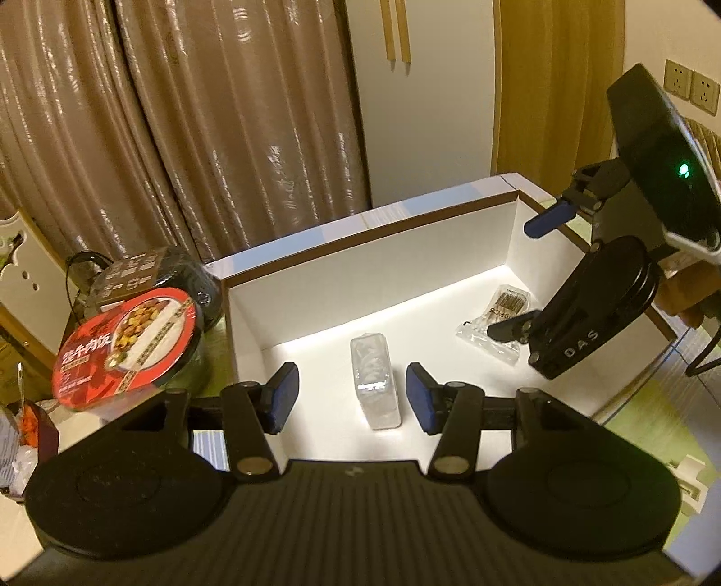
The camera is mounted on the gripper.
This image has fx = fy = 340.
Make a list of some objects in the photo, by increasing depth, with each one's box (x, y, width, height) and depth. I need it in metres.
- clear plastic container: [350, 333, 51, 97], 0.239 m
- red instant food bowl: [52, 288, 156, 121], 0.283 m
- clear plastic container: [456, 284, 73, 82], 0.347 m
- clear plastic container: [89, 247, 133, 84], 0.358 m
- white cardboard box: [224, 192, 450, 278], 0.377 m
- brown curtain: [496, 0, 129, 194], 0.480 m
- white cabinet: [346, 0, 149, 206], 0.797 m
- brown curtain: [116, 0, 252, 259], 1.092 m

